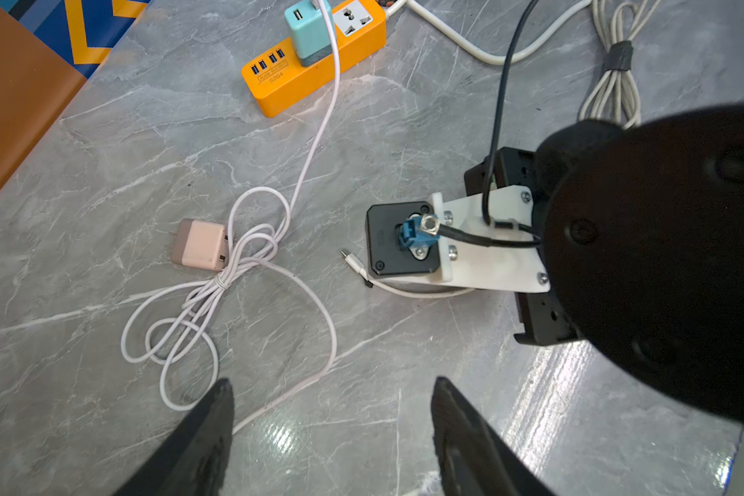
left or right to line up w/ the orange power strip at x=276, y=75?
left
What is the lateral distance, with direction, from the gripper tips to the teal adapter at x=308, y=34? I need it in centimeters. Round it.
2 cm to the left
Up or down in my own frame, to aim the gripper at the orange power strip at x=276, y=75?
up
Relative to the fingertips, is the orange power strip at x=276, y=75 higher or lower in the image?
higher
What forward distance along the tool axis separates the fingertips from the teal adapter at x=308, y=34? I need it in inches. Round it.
10 in
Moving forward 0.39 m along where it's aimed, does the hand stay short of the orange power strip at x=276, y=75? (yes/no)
no
